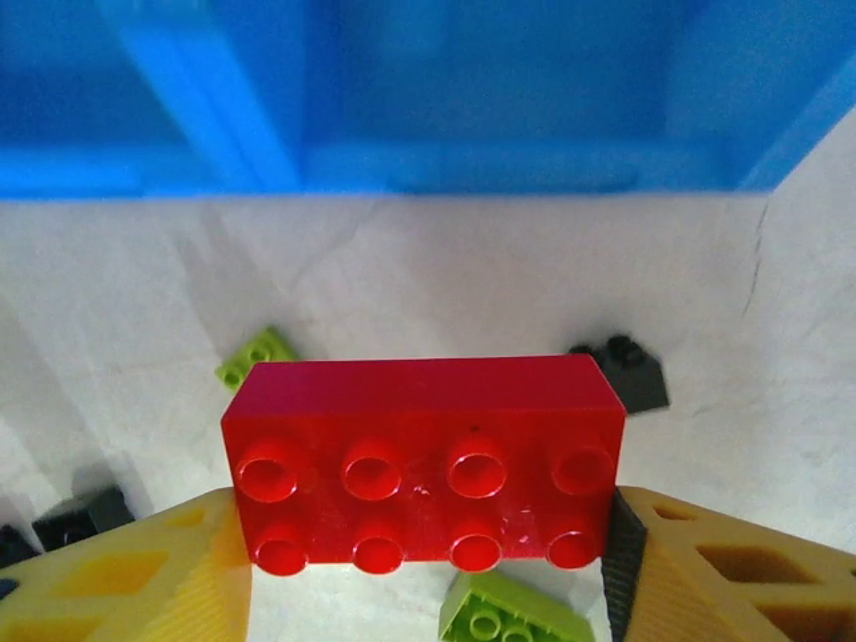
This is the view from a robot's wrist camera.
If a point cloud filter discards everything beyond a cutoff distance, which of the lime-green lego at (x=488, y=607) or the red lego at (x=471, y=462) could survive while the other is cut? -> the red lego
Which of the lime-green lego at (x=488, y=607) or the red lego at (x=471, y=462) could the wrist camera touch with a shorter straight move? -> the red lego
